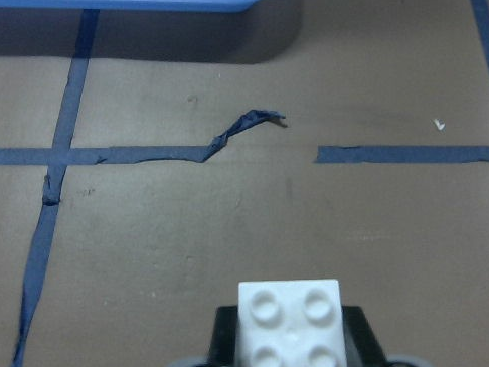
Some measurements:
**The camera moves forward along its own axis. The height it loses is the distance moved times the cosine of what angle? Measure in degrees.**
about 23°

